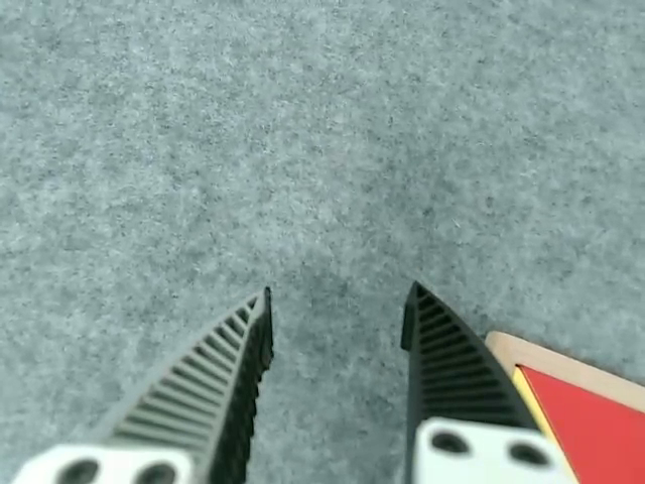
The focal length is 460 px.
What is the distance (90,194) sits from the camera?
161 millimetres

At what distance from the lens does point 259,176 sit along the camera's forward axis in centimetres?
17.1

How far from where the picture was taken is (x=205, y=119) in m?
0.174

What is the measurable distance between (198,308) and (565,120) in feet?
0.552

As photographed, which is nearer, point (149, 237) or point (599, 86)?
point (149, 237)

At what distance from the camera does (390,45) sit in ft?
0.637

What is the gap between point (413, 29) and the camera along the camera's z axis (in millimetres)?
198

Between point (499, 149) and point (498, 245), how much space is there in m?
0.041

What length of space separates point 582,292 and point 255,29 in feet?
0.541

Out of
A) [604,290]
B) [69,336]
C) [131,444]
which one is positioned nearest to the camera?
[131,444]

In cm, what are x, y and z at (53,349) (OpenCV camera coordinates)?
(-8.3, 3.6, 14.8)

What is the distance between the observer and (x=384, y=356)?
163 millimetres

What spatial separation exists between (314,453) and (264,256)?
69mm

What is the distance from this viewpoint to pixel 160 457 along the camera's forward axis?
69mm

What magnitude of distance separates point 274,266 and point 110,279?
55 millimetres

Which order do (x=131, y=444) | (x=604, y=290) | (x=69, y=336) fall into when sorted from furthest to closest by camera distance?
(x=604, y=290) > (x=69, y=336) > (x=131, y=444)

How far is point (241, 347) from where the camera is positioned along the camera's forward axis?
0.103 m

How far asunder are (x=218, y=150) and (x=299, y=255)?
0.164ft

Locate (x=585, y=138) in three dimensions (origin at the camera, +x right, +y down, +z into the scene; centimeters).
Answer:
(11.5, -4.2, 19.4)

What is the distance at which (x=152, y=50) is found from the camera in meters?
0.177

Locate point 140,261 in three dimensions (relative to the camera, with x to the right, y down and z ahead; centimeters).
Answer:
(-5.9, 0.8, 15.8)

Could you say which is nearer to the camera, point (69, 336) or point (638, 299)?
point (69, 336)
